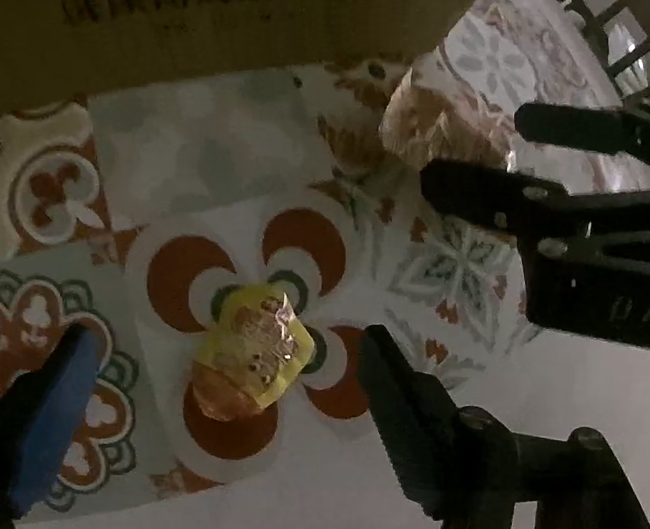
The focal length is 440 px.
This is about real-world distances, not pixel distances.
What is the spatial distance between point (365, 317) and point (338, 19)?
0.393ft

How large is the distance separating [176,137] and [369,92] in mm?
94

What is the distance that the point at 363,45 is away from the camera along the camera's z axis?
187mm

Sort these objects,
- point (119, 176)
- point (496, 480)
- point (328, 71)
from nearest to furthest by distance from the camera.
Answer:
1. point (496, 480)
2. point (119, 176)
3. point (328, 71)

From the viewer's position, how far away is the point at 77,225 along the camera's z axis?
5.57 inches

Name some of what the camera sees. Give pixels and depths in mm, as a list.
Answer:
- small yellow snack [250,361]: 137 mm

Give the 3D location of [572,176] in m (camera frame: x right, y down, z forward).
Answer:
(0.156, -0.048, 0.235)

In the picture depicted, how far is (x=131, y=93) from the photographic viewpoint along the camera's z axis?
6.25 inches

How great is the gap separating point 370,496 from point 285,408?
52 millimetres

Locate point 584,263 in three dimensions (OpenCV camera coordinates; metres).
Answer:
(0.055, 0.001, 0.080)

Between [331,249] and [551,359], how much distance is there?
0.130 meters

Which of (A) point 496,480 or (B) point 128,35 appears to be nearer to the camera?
(A) point 496,480

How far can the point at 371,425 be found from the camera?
6.35 inches

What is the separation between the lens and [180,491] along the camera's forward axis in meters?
0.134

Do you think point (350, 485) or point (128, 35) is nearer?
point (128, 35)

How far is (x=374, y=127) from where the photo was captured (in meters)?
0.193

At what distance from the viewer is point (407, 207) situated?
188 mm

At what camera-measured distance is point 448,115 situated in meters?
0.168
